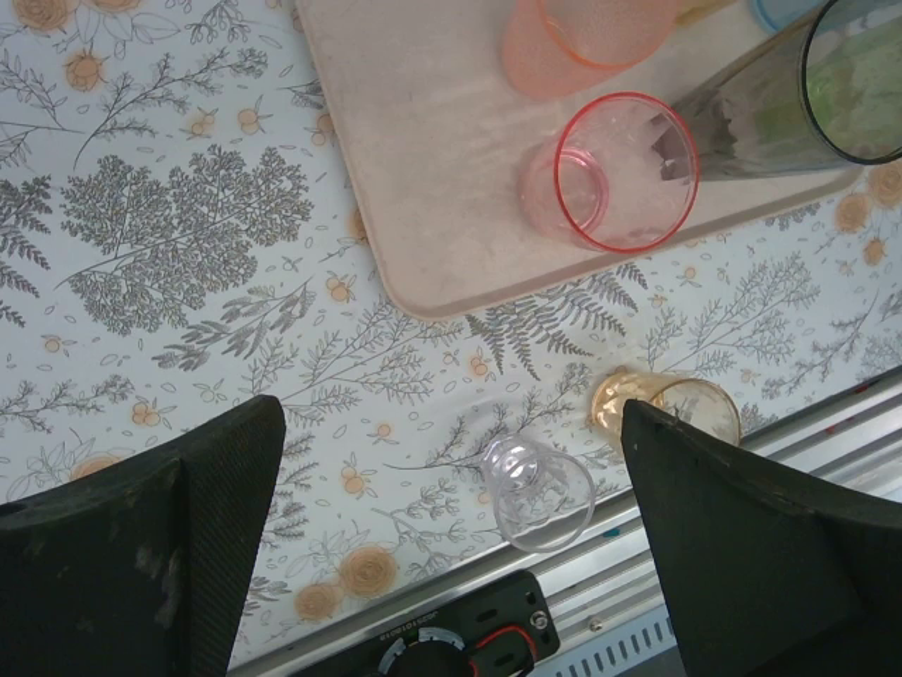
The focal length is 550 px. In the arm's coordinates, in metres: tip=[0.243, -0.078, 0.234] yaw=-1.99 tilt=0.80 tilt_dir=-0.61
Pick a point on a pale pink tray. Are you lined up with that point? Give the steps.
Pale pink tray: pixel (437, 133)
Where the gripper would land if lowered vertically: (390, 337)
Error right in the image ≈ 0.031 m
Error up in the image ≈ 0.133 m
Image right, in the arm's axes = (cos(yaw), sin(yaw)) = (cos(-1.99), sin(-1.99)) = (-0.407, -0.913)
Image up, in the arm's axes = (-sin(yaw), cos(yaw)) = (0.913, -0.407)
Move = error right * image right + error up * image up = 0.031 * (-0.407, -0.913) + 0.133 * (0.913, -0.407) = (0.109, -0.082) m
Target = tip + move = (0.243, -0.078) + (0.109, -0.082) = (0.352, -0.160) m
Length of the move = sqrt(0.109^2 + (-0.082)^2) = 0.136 m
Lined up (within 0.02 m)? 0.136 >= 0.02, so no
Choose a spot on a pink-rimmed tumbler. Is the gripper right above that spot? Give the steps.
Pink-rimmed tumbler: pixel (565, 45)
Where the gripper would land if lowered vertically: (390, 337)
Error right in the image ≈ 0.081 m
Error up in the image ≈ 0.151 m
Image right, in the arm's axes = (cos(yaw), sin(yaw)) = (cos(-1.99), sin(-1.99)) = (-0.407, -0.913)
Image up, in the arm's axes = (-sin(yaw), cos(yaw)) = (0.913, -0.407)
Move = error right * image right + error up * image up = 0.081 * (-0.407, -0.913) + 0.151 * (0.913, -0.407) = (0.105, -0.135) m
Target = tip + move = (0.243, -0.078) + (0.105, -0.135) = (0.348, -0.213) m
Length of the move = sqrt(0.105^2 + (-0.135)^2) = 0.171 m
Lined up (within 0.02 m)? 0.171 >= 0.02, so no
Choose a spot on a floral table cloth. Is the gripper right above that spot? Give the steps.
Floral table cloth: pixel (189, 274)
Where the gripper would land if lowered vertically: (390, 337)
Error right in the image ≈ -0.125 m
Error up in the image ≈ 0.042 m
Image right, in the arm's axes = (cos(yaw), sin(yaw)) = (cos(-1.99), sin(-1.99)) = (-0.407, -0.913)
Image up, in the arm's axes = (-sin(yaw), cos(yaw)) = (0.913, -0.407)
Move = error right * image right + error up * image up = -0.125 * (-0.407, -0.913) + 0.042 * (0.913, -0.407) = (0.089, 0.097) m
Target = tip + move = (0.243, -0.078) + (0.089, 0.097) = (0.332, 0.019) m
Length of the move = sqrt(0.089^2 + 0.097^2) = 0.132 m
Lined up (within 0.02 m)? 0.132 >= 0.02, so no
